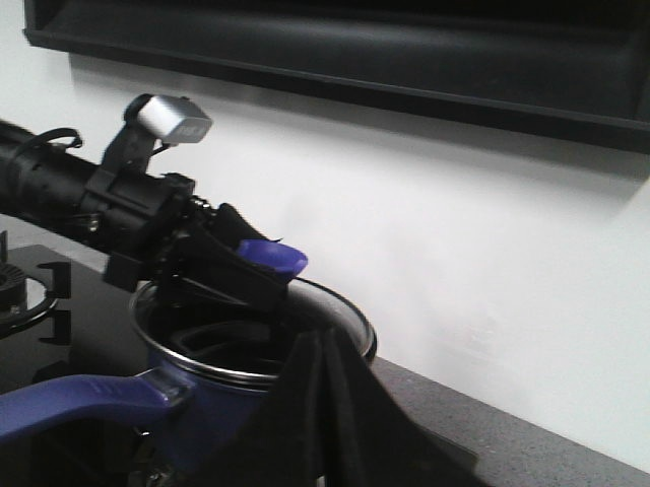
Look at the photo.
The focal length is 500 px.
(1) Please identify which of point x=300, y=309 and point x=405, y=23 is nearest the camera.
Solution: point x=300, y=309
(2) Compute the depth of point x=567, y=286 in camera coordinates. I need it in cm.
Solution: 50.1
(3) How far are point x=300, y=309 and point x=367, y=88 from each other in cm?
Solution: 24.9
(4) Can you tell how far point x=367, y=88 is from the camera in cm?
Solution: 50.7
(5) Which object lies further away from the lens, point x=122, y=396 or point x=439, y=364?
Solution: point x=439, y=364
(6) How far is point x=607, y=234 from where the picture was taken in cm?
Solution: 47.5
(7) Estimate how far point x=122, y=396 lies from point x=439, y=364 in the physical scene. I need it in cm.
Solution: 40.7
